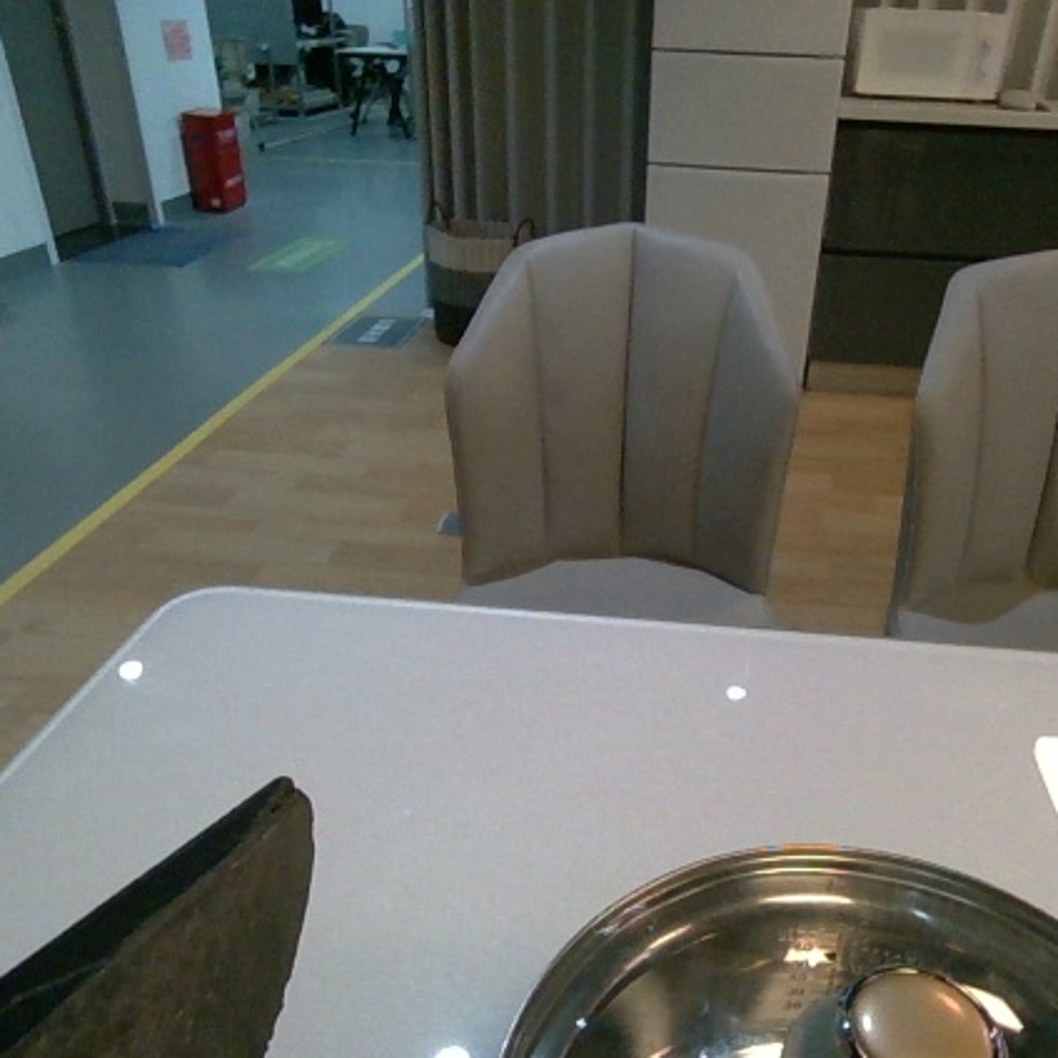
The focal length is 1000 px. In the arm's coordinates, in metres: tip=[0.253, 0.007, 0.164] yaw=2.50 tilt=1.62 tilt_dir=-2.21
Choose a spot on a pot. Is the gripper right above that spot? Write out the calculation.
Pot: pixel (580, 961)
Where the gripper would land: below the image
Gap right in the image ≈ -0.019 m
Gap up in the image ≈ 0.173 m
Image right, in the arm's axes = (cos(yaw), sin(yaw)) = (cos(2.50), sin(2.50)) = (-0.801, 0.598)
Image up, in the arm's axes = (-sin(yaw), cos(yaw)) = (-0.598, -0.801)
Move = gap right × image right + gap up × image up = -0.019 × (-0.801, 0.598) + 0.173 × (-0.598, -0.801) = (-0.088, -0.150) m
Goal = tip + move = (0.253, 0.007) + (-0.088, -0.150) = (0.165, -0.143) m
Distance to move = √((-0.088)² + (-0.150)²) = 0.174 m
Lined up (within 0.02 m)? 0.174 ≥ 0.02, so no
